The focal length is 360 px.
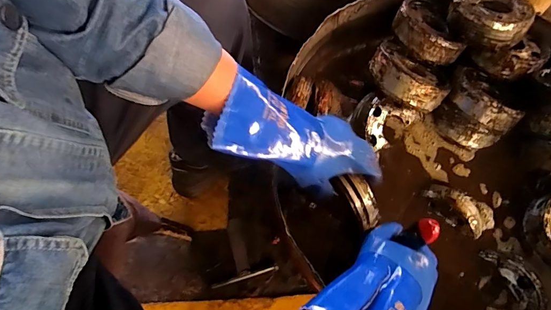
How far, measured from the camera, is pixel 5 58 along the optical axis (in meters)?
0.257

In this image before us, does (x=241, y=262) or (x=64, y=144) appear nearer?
(x=64, y=144)

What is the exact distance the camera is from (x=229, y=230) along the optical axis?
78.3 cm

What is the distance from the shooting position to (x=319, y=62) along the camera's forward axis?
63.0 centimetres

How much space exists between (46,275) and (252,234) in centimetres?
58.5

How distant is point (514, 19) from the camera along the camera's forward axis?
0.485 m

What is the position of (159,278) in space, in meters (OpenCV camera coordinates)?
(-0.232, 0.252, 0.738)

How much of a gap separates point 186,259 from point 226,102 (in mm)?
491

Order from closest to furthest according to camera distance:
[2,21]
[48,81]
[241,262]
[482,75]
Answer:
[2,21] < [48,81] < [482,75] < [241,262]

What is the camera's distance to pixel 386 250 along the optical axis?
0.354 m

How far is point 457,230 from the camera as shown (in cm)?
47.4

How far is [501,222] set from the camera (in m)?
0.476

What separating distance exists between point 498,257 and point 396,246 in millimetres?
202

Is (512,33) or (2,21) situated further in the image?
(512,33)

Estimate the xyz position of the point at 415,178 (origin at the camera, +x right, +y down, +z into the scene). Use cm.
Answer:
(20.8, 3.5, 51.2)

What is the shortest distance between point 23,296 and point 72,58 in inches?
7.52

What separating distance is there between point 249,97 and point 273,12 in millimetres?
451

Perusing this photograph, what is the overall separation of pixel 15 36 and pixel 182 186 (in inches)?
22.06

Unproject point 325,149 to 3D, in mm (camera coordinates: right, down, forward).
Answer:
(58, -5, 407)

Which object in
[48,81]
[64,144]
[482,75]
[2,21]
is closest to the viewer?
[2,21]

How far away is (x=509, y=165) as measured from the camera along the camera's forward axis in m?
0.510

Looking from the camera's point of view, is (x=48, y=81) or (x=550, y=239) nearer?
(x=48, y=81)

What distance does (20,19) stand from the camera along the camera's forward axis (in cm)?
25.5
